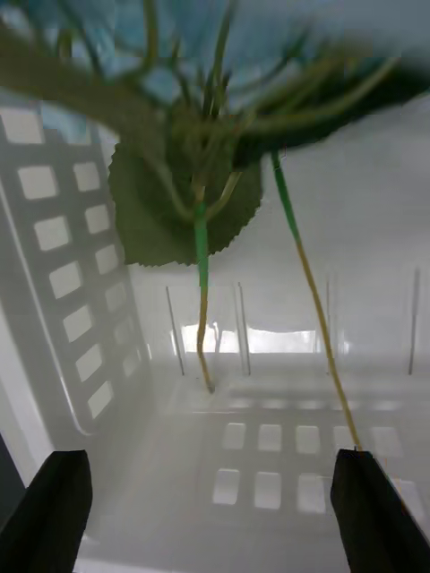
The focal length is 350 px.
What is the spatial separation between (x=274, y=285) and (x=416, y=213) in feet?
0.300

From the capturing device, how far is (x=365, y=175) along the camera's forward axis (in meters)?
0.198

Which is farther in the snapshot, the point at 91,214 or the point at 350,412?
the point at 350,412

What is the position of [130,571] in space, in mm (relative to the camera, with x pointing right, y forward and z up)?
(-43, 183, -150)

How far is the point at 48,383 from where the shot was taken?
0.173 metres

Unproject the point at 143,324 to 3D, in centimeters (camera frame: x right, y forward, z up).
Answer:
(-5.0, 25.7, -2.8)

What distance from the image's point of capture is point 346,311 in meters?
0.226

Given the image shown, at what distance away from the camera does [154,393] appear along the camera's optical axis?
0.895 feet

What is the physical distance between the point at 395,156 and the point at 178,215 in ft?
0.406

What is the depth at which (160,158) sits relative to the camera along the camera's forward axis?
188mm

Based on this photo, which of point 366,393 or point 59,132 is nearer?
point 59,132

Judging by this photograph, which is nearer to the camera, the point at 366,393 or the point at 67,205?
the point at 67,205

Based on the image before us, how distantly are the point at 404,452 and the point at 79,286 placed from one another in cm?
22.2

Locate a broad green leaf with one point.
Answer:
(152, 215)

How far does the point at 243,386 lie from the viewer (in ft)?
0.851

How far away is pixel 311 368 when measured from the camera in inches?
9.60

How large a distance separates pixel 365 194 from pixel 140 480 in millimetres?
226

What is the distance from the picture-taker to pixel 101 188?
217 mm
